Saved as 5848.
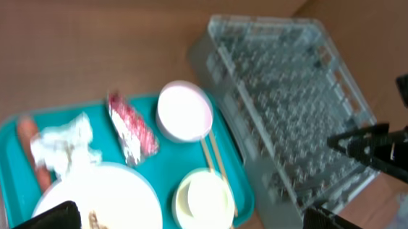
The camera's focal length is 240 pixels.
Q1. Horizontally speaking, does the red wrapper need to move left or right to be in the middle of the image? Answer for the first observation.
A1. right

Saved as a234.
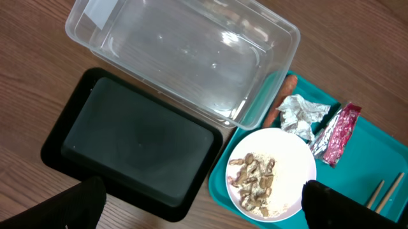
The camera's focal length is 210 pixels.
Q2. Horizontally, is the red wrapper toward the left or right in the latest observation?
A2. right

